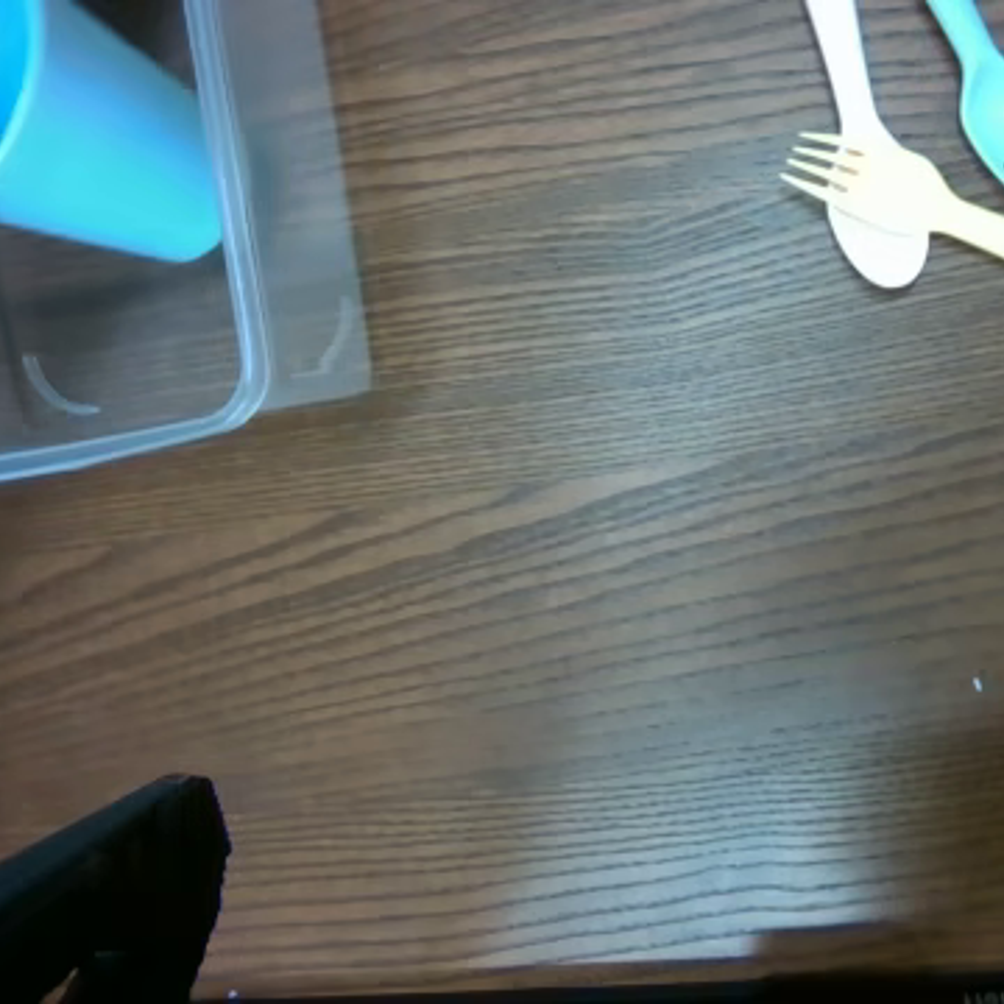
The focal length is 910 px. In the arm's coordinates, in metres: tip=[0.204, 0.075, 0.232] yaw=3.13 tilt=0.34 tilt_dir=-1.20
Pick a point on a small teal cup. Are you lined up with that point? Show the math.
Small teal cup: pixel (48, 138)
Where the gripper would land: (729, 515)
Error right in the image: about -0.175 m
Error up in the image: about 0.112 m
Image right, in the arm's axes = (cos(yaw), sin(yaw)) = (cos(3.13), sin(3.13)) = (-1.000, 0.012)
Image up, in the arm's axes = (-sin(yaw), cos(yaw)) = (-0.012, -1.000)
Move = error right * image right + error up * image up = -0.175 * (-1.000, 0.012) + 0.112 * (-0.012, -1.000) = (0.174, -0.114) m
Goal = tip + move = (0.204, 0.075) + (0.174, -0.114) = (0.378, -0.039) m
Length of the move = sqrt(0.174^2 + (-0.114)^2) = 0.208 m
Lined up (within 0.02 m)? 0.208 >= 0.02, so no
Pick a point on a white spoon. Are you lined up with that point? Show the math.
White spoon: pixel (885, 255)
Where the gripper would land: (729, 515)
Error right in the image: about 0.052 m
Error up in the image: about 0.092 m
Image right, in the arm's axes = (cos(yaw), sin(yaw)) = (cos(3.13), sin(3.13)) = (-1.000, 0.012)
Image up, in the arm's axes = (-sin(yaw), cos(yaw)) = (-0.012, -1.000)
Move = error right * image right + error up * image up = 0.052 * (-1.000, 0.012) + 0.092 * (-0.012, -1.000) = (-0.053, -0.091) m
Goal = tip + move = (0.204, 0.075) + (-0.053, -0.091) = (0.151, -0.016) m
Length of the move = sqrt((-0.053)^2 + (-0.091)^2) = 0.105 m
Lined up (within 0.02 m)? 0.105 >= 0.02, so no
